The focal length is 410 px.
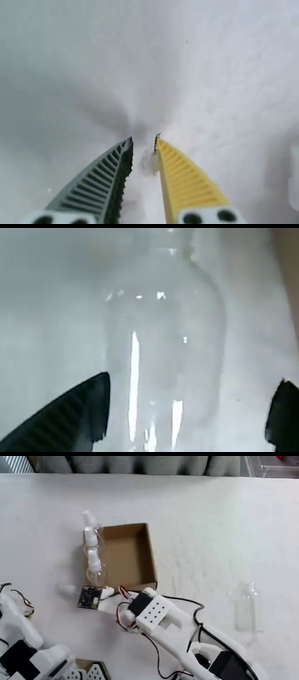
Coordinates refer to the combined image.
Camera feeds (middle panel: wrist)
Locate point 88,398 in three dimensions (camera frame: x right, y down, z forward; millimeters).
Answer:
(-18, 17, 122)

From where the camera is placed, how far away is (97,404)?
0.125m

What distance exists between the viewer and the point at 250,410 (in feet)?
0.542

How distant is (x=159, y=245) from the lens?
0.143 m

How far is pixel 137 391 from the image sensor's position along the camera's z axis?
0.155 meters

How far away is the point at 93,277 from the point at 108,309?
0.041 feet

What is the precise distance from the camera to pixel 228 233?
144mm

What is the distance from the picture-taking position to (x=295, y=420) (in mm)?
112

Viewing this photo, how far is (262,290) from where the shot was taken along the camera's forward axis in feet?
0.496

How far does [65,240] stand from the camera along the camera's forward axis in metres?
0.139

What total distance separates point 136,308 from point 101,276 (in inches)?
0.65

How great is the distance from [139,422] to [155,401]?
1.1cm

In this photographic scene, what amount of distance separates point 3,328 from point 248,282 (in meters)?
0.088

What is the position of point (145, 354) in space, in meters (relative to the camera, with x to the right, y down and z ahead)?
(-0.002, 0.005, 0.151)

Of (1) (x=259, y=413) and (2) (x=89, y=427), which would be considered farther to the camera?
(1) (x=259, y=413)

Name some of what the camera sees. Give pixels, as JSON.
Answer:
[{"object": "clear bottle", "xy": [161, 353]}]
